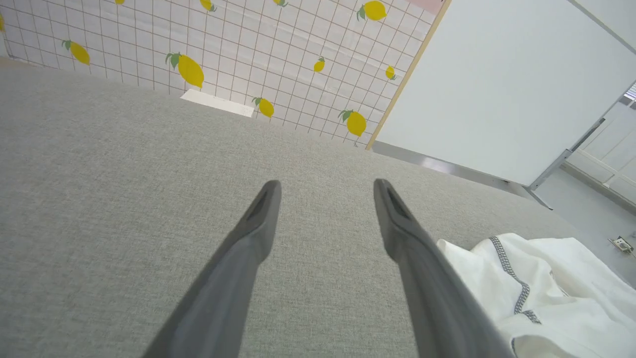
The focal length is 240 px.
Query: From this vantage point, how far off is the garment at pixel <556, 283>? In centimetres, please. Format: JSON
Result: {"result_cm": 24.2}
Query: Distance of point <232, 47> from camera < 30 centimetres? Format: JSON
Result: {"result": false}
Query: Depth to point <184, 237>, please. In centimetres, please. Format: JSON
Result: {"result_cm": 18.2}
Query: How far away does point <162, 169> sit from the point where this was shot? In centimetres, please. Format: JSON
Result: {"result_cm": 22.5}
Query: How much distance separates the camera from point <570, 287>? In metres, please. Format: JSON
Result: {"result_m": 0.238}
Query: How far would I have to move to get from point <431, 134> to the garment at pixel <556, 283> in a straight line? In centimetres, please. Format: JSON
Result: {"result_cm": 104.2}
